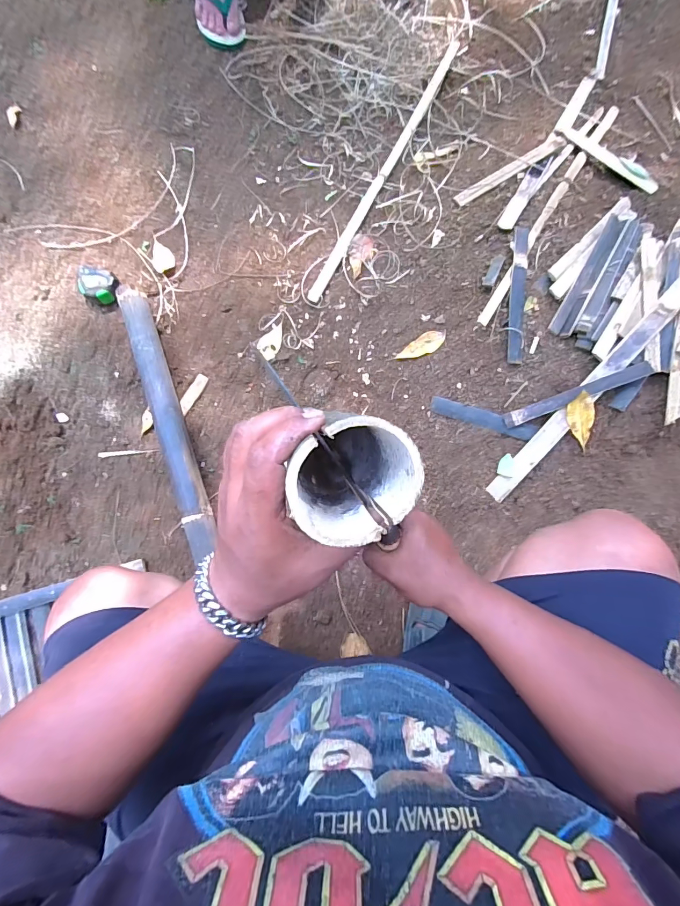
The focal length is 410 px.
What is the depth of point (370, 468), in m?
0.285
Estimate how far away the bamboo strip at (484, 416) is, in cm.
78.8
